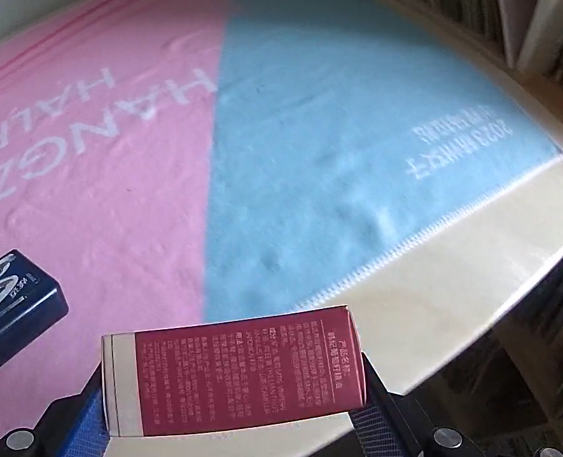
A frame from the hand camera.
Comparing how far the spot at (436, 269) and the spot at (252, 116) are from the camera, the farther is the spot at (252, 116).
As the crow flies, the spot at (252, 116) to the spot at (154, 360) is 0.25m.
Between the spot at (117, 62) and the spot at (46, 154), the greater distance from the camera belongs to the spot at (117, 62).
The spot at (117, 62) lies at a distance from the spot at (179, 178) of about 0.20m.
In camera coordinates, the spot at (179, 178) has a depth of 0.27m.
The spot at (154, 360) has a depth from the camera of 0.09m.
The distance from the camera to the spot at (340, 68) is 0.34m.
